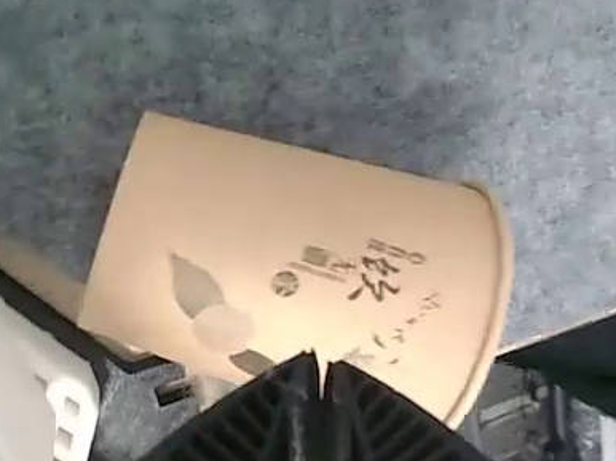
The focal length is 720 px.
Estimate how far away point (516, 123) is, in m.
0.23
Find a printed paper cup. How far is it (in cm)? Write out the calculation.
Position in the image: (300, 270)
Opposite edges: (104, 228), (503, 322)
Span in the image = √((503 − 104)² + (322 − 228)²) = 410 px
Actual span ≈ 9.3 cm
Distance from the camera = focal length × actual span / span in the image = 720 × 9.3 / 410 = 16.3 cm
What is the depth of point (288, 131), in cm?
20.1
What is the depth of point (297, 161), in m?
0.17
